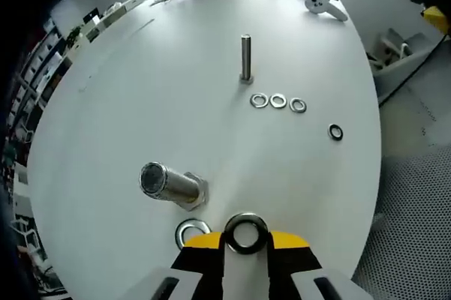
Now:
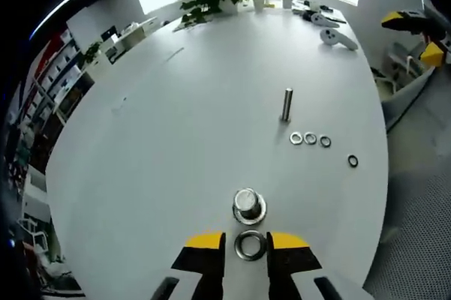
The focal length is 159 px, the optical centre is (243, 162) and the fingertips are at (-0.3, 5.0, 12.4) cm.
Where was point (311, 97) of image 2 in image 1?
[288, 61]
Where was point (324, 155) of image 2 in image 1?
[298, 123]
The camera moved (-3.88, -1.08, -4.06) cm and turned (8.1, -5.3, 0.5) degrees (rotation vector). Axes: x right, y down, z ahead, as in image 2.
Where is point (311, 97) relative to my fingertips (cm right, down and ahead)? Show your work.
In image 1: (288, 61)
Lens distortion: too large to triangulate
Estimated depth ≈ 24.2 cm
Right of the camera ≈ 11.7 cm
Down from the camera ≈ -11.4 cm
Offset = (right, down, depth) − fingertips = (11.7, -11.4, 24.2) − (-0.3, 5.0, 12.4) = (12.0, -16.4, 11.8) cm
Is that point where the fingertips would close? no
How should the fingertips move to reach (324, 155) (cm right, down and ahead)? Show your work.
In image 1: (298, 123)
Lens distortion: too large to triangulate
Estimated depth ≈ 19.5 cm
Right of the camera ≈ 10.9 cm
Down from the camera ≈ -0.9 cm
Offset = (right, down, depth) − fingertips = (10.9, -0.9, 19.5) − (-0.3, 5.0, 12.4) = (11.2, -5.9, 7.1) cm
Is that point where the fingertips would close? no
